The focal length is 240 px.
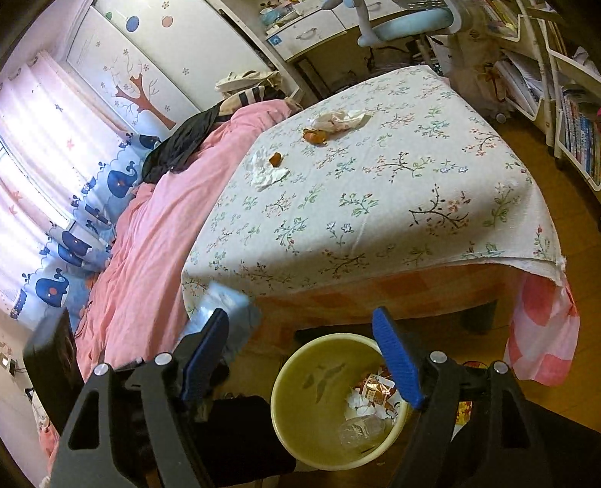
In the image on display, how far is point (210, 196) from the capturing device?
20.24 inches

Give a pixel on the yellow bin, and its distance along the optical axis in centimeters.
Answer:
(300, 400), 36.5 centimeters

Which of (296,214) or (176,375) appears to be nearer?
(176,375)

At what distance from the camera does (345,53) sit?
1307mm

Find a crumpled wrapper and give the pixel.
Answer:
[340, 120]

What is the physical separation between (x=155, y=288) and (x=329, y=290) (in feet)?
1.006

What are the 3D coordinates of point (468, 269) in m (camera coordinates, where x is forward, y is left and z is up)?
(0.226, -0.199, -0.028)

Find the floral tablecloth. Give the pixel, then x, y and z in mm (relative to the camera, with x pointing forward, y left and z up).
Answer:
(376, 186), at (222, -76, 58)

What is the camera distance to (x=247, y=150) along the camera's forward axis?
635 mm

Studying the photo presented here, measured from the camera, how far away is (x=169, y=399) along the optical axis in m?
0.051

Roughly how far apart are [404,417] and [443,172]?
0.284m

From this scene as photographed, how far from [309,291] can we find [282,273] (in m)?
0.070

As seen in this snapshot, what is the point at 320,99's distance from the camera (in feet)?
4.434

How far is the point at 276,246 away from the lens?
0.854 ft

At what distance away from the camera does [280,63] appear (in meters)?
1.041

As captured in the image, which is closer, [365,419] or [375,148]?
[375,148]

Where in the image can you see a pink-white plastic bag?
[540, 339]

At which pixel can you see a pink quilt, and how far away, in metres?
(155,232), 0.476 metres

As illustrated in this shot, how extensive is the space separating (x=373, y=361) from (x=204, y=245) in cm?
42.1

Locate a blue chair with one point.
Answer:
(407, 23)

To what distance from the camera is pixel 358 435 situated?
0.368 meters

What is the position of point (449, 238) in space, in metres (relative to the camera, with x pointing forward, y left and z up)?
(0.180, -0.133, 0.006)

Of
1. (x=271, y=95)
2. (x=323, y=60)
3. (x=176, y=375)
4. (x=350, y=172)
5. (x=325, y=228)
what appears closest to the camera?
(x=176, y=375)
